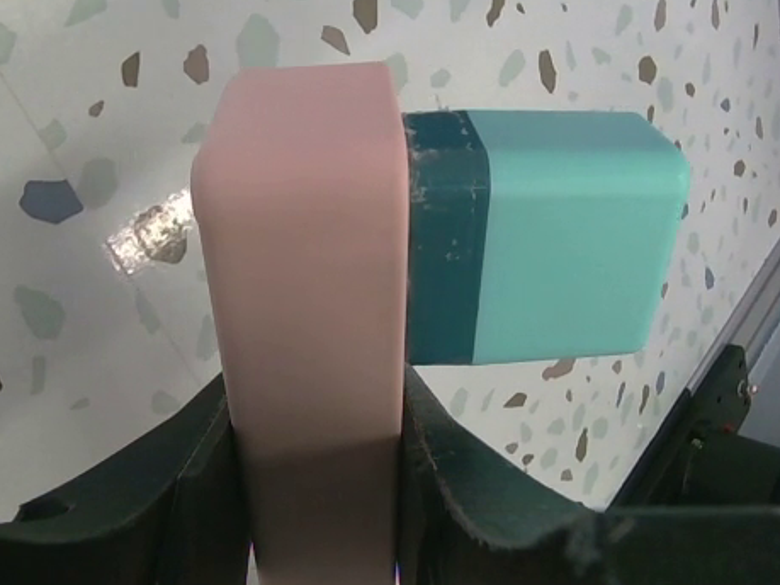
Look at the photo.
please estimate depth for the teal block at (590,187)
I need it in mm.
Around 98 mm.
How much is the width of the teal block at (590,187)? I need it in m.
Around 0.030 m.
